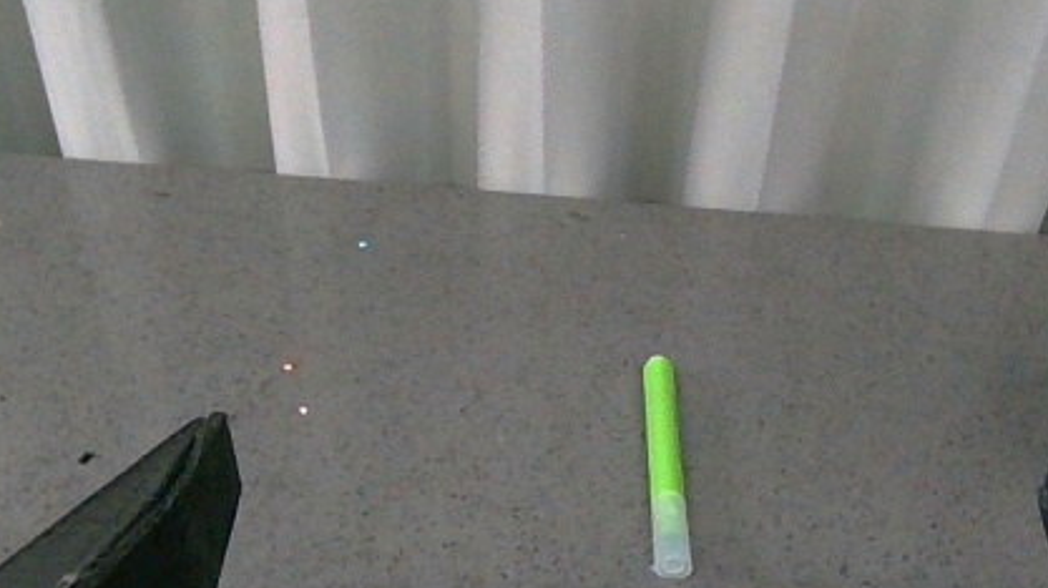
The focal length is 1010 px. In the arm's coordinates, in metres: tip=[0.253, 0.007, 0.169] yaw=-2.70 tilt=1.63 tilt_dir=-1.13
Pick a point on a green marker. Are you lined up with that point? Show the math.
Green marker: at (664, 463)
Going straight down, the gripper lands: below the image
Error right in the image ≈ 0.056 m
Error up in the image ≈ 0.285 m
Image right, in the arm's axes = (cos(yaw), sin(yaw)) = (cos(-2.70), sin(-2.70)) = (-0.904, -0.427)
Image up, in the arm's axes = (-sin(yaw), cos(yaw)) = (0.427, -0.904)
Move = error right * image right + error up * image up = 0.056 * (-0.904, -0.427) + 0.285 * (0.427, -0.904) = (0.071, -0.282) m
Target = tip + move = (0.253, 0.007) + (0.071, -0.282) = (0.324, -0.275) m
Length of the move = sqrt(0.071^2 + (-0.282)^2) = 0.291 m
Lined up (within 0.02 m)? 0.291 >= 0.02, so no
